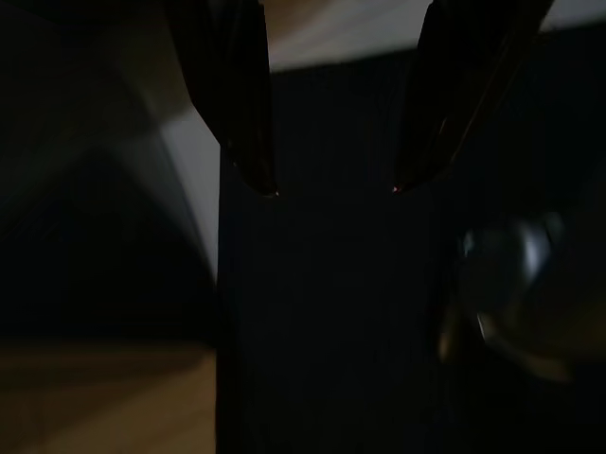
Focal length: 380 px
Along the camera's viewing axis, the surface at (114, 37) is 96.4 centimeters out.
The distance between the lens and the surface at (505, 65) is 6.3 centimeters.
Checking the surface at (194, 175) against the surface at (472, 87), the one with less depth is the surface at (472, 87).
The camera's distance to the surface at (103, 43) comes out to 95.7 centimeters.
The camera's distance to the surface at (324, 60) comes out to 83.0 centimeters.
The depth of the surface at (114, 65) is 93.1 centimeters.
The real-world distance between the surface at (114, 37) and the surface at (505, 65) is approximately 115.0 centimeters.
The real-world distance between the surface at (194, 175) and the surface at (114, 65) is approximately 38.6 centimeters.
